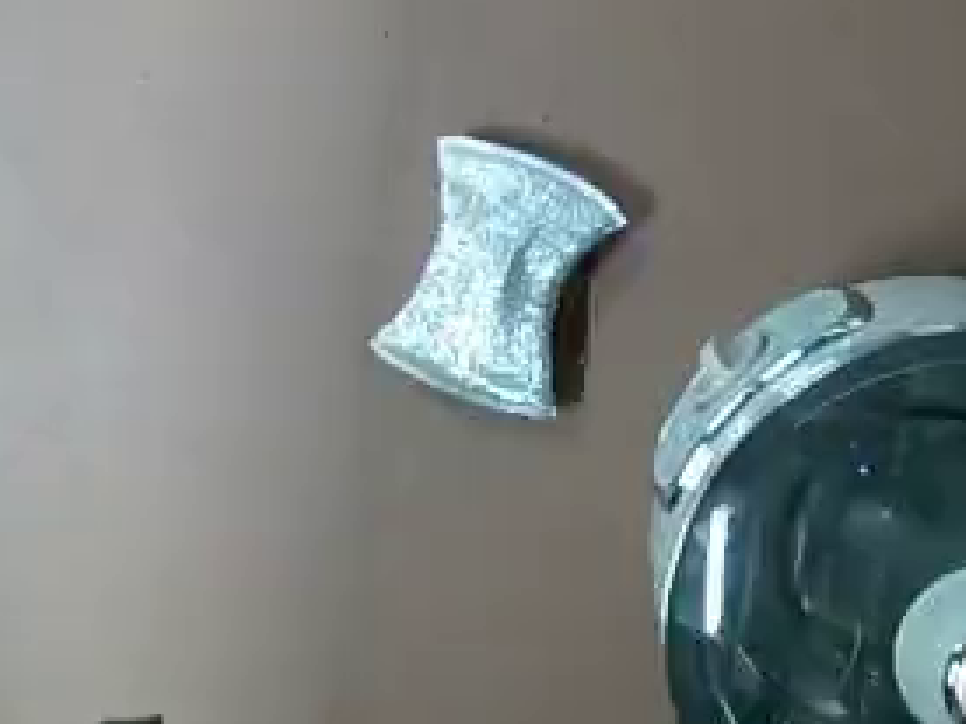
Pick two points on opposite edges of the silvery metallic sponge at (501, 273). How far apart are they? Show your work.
True size ≈ 11.8 cm
Edge pixels: (461, 395), (539, 160)
Size in pixels = √((539 − 461)² + (395 − 160)²) = 248 px
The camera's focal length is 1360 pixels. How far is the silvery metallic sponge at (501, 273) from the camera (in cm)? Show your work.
Depth = focal length × true size / size in pixels = 1360 × 11.8 / 248 = 64.7 cm
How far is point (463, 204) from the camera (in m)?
0.638
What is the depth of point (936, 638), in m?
0.490
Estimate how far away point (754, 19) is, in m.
0.638
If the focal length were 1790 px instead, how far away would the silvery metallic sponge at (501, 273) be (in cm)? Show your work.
Depth = focal length × true size / size in pixels = 1790 × 11.8 / 248 = 85.2 cm
